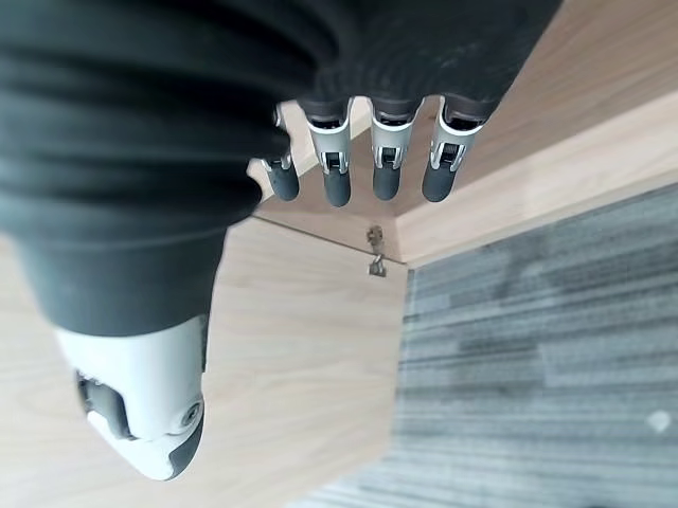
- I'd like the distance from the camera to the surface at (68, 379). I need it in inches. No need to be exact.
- 12 in
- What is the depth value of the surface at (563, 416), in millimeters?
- 556 mm
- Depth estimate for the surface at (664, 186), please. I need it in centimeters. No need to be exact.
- 49 cm
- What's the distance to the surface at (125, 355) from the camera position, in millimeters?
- 61 mm
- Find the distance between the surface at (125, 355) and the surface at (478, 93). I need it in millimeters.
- 97 mm
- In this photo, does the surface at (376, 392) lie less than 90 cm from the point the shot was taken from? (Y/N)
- Y
